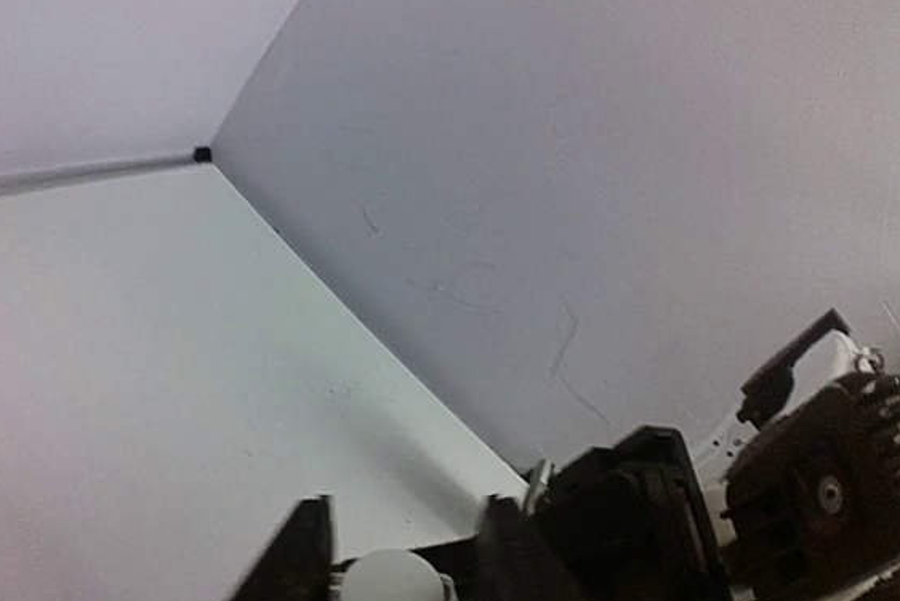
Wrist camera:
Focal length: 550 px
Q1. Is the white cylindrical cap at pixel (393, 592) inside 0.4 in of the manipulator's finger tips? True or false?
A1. False.

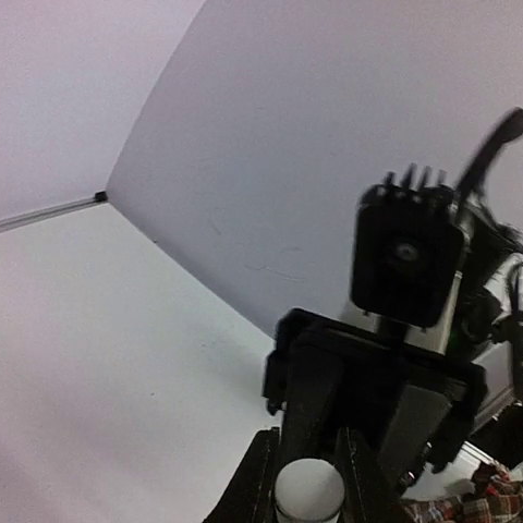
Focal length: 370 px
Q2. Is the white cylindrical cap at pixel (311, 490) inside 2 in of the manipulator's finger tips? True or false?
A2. True.

